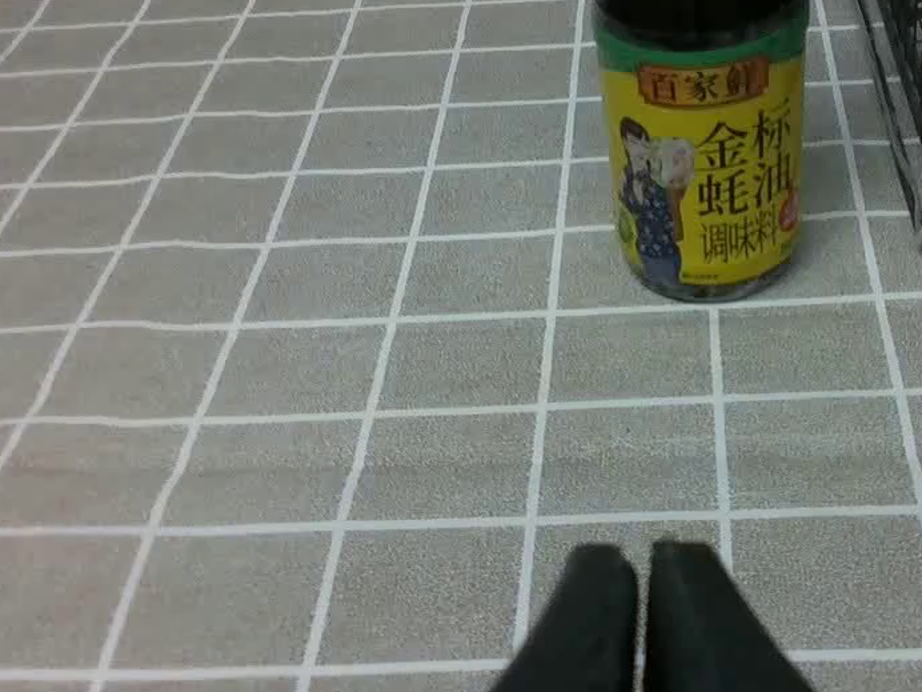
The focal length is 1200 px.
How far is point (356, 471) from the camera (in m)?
0.324
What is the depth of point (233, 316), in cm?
37.9
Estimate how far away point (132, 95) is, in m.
0.491
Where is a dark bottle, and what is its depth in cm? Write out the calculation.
Position in the image: (700, 19)
Opposite edges: (601, 68), (802, 68)
Size in the image = 802 - 601 = 201 px
Physical size: about 5.5 cm
Distance = focal length * physical size / size in the image = 1200 * 5.5 / 201 = 32.8 cm
